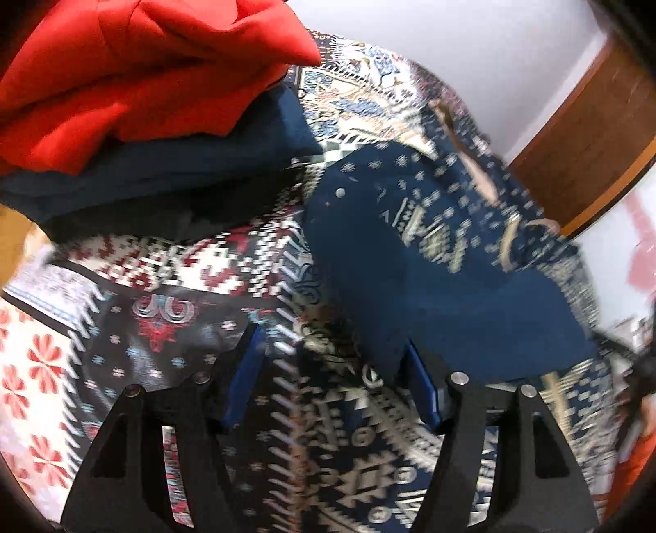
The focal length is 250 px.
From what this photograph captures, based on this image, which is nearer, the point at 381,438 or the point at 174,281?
the point at 381,438

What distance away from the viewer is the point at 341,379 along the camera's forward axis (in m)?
0.122

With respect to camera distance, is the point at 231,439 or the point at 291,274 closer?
the point at 231,439

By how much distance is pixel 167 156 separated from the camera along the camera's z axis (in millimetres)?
105

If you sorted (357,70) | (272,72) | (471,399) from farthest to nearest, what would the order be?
1. (357,70)
2. (272,72)
3. (471,399)

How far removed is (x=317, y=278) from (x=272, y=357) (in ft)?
0.192

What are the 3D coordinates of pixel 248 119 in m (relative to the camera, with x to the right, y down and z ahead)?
(-0.046, -0.083, 0.122)

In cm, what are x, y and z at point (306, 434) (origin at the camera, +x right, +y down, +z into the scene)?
(-1.1, 8.5, 10.5)

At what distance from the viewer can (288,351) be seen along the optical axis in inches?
5.16

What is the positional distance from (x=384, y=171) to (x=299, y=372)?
0.172 m

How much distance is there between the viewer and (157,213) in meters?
0.136

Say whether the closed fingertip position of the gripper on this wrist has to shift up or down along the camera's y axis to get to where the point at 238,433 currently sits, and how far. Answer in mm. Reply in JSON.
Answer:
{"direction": "down", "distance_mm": 53}

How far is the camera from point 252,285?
0.481 feet

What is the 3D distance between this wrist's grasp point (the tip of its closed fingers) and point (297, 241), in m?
0.067

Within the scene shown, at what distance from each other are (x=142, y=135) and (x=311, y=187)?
0.391 feet

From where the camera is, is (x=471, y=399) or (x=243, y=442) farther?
(x=243, y=442)

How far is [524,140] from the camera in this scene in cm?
141.1

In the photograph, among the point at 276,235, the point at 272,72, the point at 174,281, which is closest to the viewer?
the point at 272,72

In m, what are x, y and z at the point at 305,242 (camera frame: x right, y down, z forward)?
(-0.015, -0.015, 0.167)

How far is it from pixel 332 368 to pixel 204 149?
13.7 cm

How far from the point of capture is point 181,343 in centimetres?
12.0

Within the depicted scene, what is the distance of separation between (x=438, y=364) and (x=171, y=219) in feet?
0.553

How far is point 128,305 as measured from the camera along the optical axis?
123 millimetres

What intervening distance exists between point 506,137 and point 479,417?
226.4cm

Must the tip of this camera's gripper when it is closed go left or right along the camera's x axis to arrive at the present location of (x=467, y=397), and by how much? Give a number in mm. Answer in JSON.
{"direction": "right", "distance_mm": 43}

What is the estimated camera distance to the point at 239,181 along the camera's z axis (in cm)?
16.2

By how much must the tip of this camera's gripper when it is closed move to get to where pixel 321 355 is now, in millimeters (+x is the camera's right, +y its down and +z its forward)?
(-4, 15, 1)
